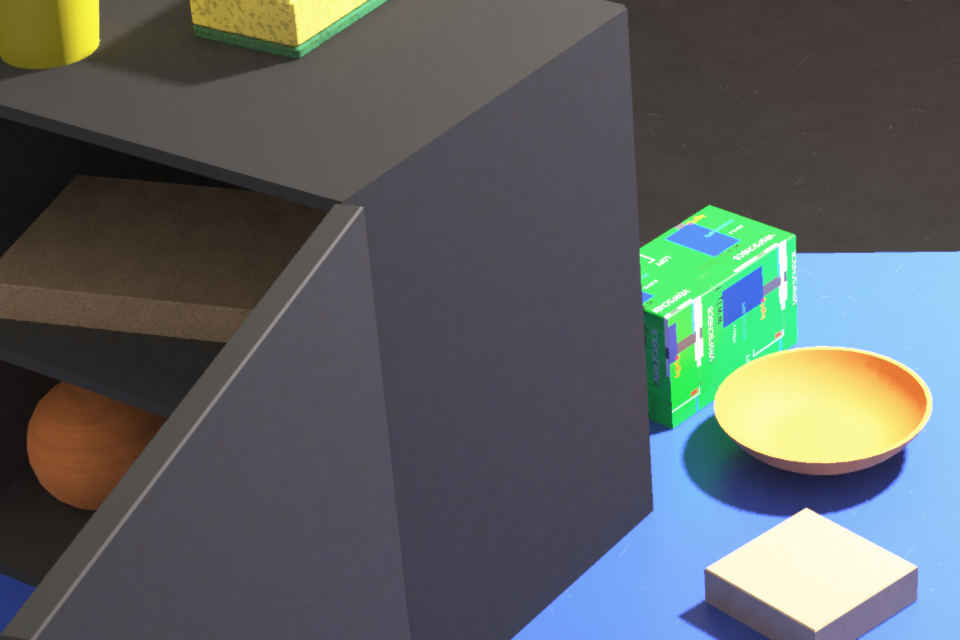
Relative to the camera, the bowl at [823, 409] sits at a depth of 1.65m.
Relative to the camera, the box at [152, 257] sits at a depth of 1.50m.
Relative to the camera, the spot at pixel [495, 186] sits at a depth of 1.37m.
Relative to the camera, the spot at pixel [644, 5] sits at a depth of 3.80m.
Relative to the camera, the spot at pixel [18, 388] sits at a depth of 1.62m.
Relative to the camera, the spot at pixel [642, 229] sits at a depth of 3.27m.
